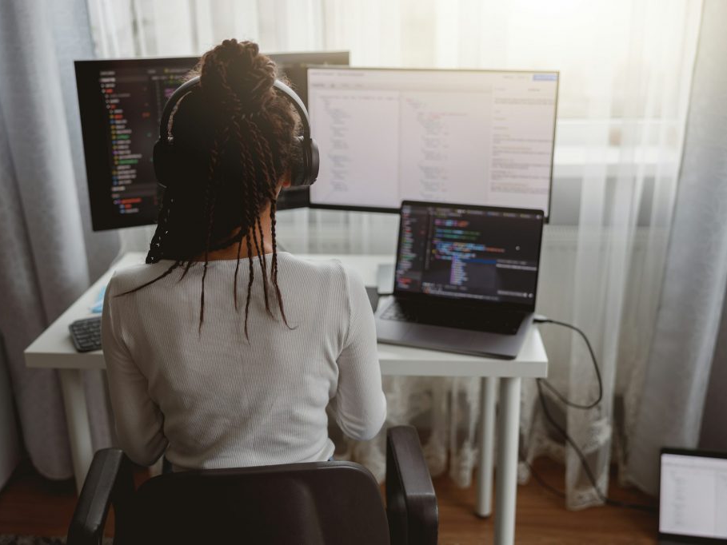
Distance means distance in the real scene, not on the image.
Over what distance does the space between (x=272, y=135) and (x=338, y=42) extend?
92cm

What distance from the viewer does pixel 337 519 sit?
0.97 metres

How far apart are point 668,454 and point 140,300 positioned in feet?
4.68

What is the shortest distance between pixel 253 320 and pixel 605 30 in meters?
1.20

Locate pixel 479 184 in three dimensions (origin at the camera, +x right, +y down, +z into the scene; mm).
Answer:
(252, -192, 1748)

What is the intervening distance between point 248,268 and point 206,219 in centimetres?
8

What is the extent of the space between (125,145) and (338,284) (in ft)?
2.61

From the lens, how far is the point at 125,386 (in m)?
1.15

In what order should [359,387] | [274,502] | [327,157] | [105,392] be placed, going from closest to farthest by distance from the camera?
[274,502], [359,387], [327,157], [105,392]

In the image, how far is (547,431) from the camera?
2212mm

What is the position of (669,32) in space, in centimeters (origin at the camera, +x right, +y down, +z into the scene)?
(68, -54, 180)

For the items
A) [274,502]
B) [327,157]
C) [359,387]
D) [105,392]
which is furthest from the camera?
[105,392]

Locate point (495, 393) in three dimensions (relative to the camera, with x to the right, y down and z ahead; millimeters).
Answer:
(335, 307, 2039)

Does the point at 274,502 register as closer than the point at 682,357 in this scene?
Yes

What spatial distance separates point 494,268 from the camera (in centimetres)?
164

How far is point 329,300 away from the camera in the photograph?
3.52 ft

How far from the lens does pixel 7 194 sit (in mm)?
1879

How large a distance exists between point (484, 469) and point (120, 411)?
1.11 m

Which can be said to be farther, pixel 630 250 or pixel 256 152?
pixel 630 250

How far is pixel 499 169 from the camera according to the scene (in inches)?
67.9

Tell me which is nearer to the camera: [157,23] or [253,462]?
[253,462]

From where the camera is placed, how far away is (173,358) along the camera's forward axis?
1.06m

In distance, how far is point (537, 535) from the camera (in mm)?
1974
